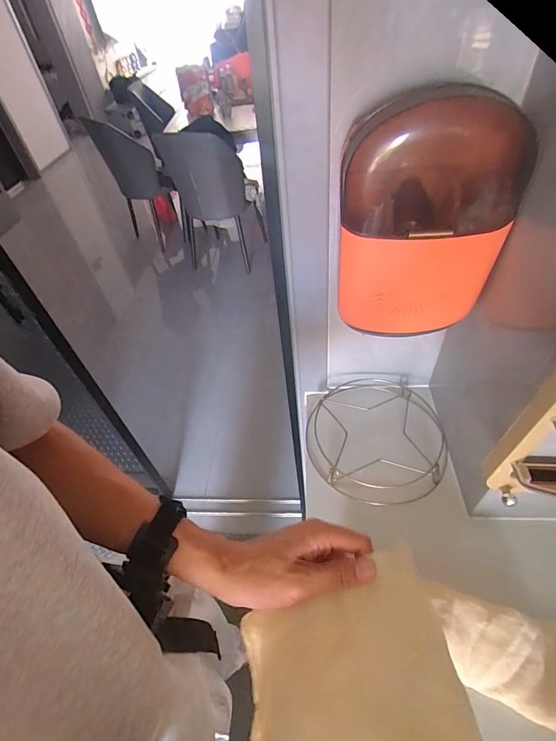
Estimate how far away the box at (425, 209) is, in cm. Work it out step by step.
Opposite edges: (434, 83), (434, 332)
True span: about 32.3 cm
Span in pixels = 332 - 83 = 249 px
Focal length: about 370 px
Distance = focal length * true span / span in pixels = 370 * 32.3 / 249 = 48.0 cm
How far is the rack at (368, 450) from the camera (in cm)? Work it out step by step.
Opposite edges: (305, 442), (447, 442)
True span: about 26.5 cm
Span in pixels = 447 - 305 = 142 px
Distance = focal length * true span / span in pixels = 370 * 26.5 / 142 = 69.0 cm
